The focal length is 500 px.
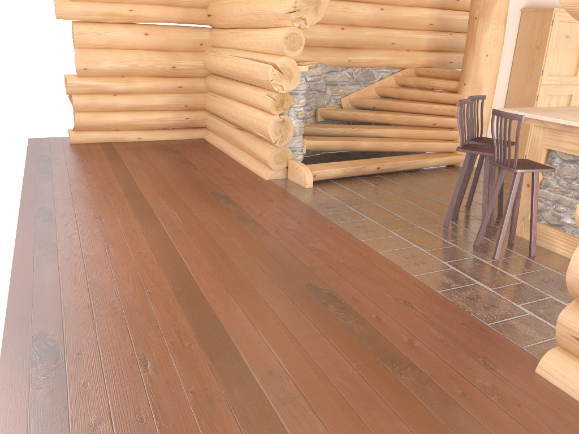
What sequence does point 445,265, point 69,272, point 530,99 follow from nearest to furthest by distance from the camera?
point 69,272
point 445,265
point 530,99

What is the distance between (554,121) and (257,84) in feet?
12.7

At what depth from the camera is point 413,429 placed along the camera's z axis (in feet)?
8.35

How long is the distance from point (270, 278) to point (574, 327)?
2.16 meters

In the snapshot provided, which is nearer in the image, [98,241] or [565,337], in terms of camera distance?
[565,337]

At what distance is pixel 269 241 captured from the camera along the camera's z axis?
4.81 m

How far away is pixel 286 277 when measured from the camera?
13.5 feet

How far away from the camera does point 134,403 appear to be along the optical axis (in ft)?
8.67

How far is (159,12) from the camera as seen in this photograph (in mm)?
8483

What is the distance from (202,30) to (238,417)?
25.5ft

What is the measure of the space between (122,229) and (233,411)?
2.84m

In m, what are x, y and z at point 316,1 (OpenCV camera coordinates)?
(0.32, -2.54, 5.93)

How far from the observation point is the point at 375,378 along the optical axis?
2.92m

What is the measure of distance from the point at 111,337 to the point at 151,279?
0.82 meters

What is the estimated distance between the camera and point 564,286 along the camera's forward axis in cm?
415

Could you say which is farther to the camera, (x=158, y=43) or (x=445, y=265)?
(x=158, y=43)

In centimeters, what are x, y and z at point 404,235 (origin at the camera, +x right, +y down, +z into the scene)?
(117, 19, 510)

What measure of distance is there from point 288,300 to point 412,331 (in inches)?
36.3

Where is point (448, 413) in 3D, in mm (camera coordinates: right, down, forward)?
(842, 1046, 2662)

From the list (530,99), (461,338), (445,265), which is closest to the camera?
(461,338)

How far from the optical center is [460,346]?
3261mm

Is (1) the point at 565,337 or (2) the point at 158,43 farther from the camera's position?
(2) the point at 158,43

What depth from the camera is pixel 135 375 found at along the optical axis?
2.86 metres
